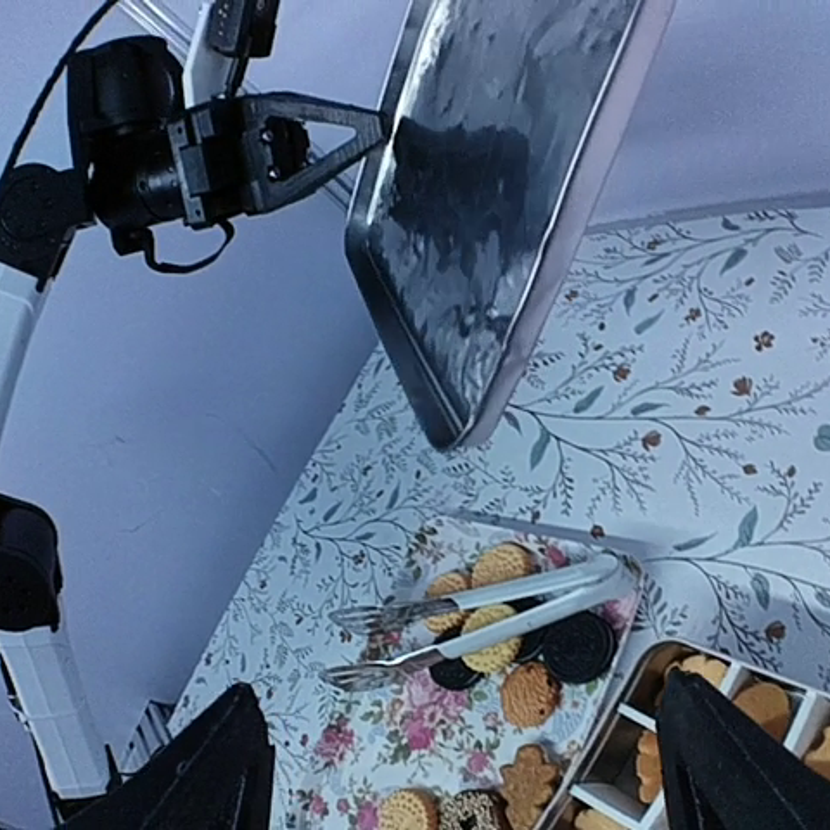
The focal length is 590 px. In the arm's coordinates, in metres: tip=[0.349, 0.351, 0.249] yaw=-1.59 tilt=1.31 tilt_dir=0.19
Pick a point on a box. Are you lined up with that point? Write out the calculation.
Box: pixel (804, 732)
Going straight down, the gripper lands at: (765, 781)
Gap right in the image: about 0.030 m
Gap up in the image: about 0.012 m
Image right, in the arm's axes = (cos(yaw), sin(yaw)) = (cos(-1.59), sin(-1.59)) = (-0.019, -1.000)
Image up, in the arm's axes = (-sin(yaw), cos(yaw)) = (1.000, -0.019)
Move = gap right * image right + gap up * image up = 0.030 * (-0.019, -1.000) + 0.012 * (1.000, -0.019) = (0.011, -0.030) m
Goal = tip + move = (0.349, 0.351) + (0.011, -0.030) = (0.360, 0.321) m
Distance to move = sqrt(0.011^2 + (-0.030)^2) = 0.032 m
Lined up (within 0.02 m)? 0.032 >= 0.02, so no
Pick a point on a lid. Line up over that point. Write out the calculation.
Lid: pixel (498, 192)
Going straight down, the gripper lands at: (765, 781)
Gap right in the image: about 0.027 m (measured parallel to the ground, though from here the point appears left of the landing spot)
Gap up in the image: about 0.156 m
Image right, in the arm's axes = (cos(yaw), sin(yaw)) = (cos(-1.59), sin(-1.59)) = (-0.019, -1.000)
Image up, in the arm's axes = (-sin(yaw), cos(yaw)) = (1.000, -0.019)
Move = gap right * image right + gap up * image up = 0.027 * (-0.019, -1.000) + 0.156 * (1.000, -0.019) = (0.155, -0.030) m
Goal = tip + move = (0.349, 0.351) + (0.155, -0.030) = (0.504, 0.321) m
Distance to move = sqrt(0.155^2 + (-0.030)^2) = 0.158 m
Lined up to begin with (within 0.02 m)? 0.158 >= 0.02, so no
